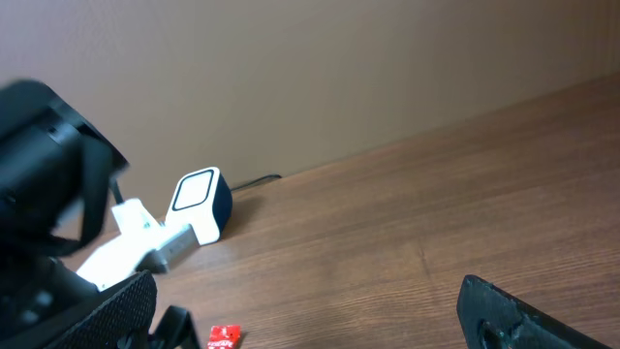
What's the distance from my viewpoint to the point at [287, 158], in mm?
628 mm
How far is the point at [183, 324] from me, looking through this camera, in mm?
197 mm
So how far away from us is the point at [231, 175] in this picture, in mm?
649 mm
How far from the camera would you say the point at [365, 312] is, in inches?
11.7 in
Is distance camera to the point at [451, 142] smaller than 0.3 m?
no
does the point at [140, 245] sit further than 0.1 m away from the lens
yes
